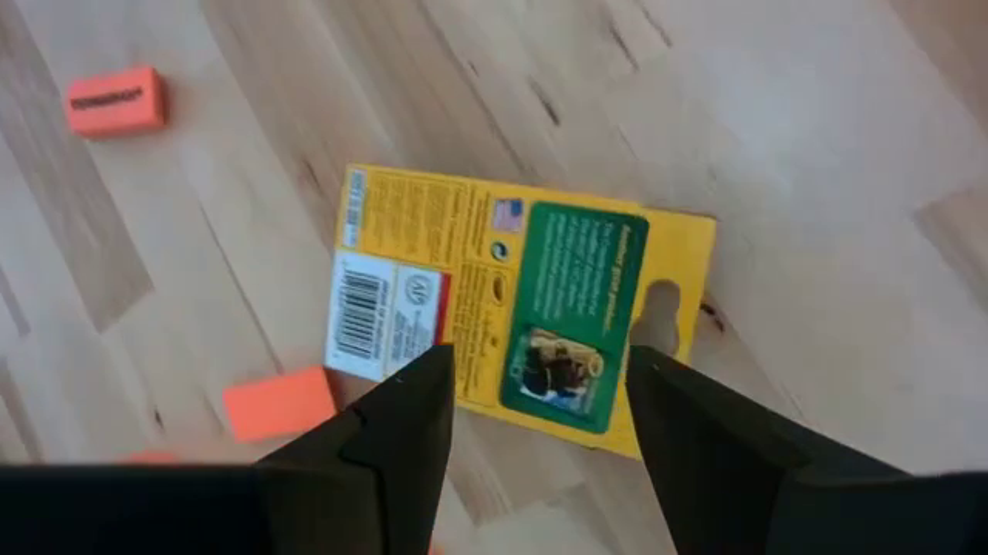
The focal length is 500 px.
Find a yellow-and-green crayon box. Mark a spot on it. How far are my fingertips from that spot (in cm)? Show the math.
Where the fingertips would meet: at (542, 363), depth ≈ 10.9 cm
Yellow-and-green crayon box: at (510, 309), depth ≈ 14.9 cm
Ahead = object depth - fingertip depth = 14.9 - 10.9 = 4.0 cm
Right of the fingertips ≈ -0.6 cm
Down from the fingertips ≈ -0.9 cm
Straight-line distance = sqrt(ahead^2 + right^2 + down^2) = sqrt(4.0^2 + (-0.6)^2 + (-0.9)^2) = 4.1 cm
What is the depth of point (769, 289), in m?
0.133
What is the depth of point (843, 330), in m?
0.128
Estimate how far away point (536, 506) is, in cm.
16.1
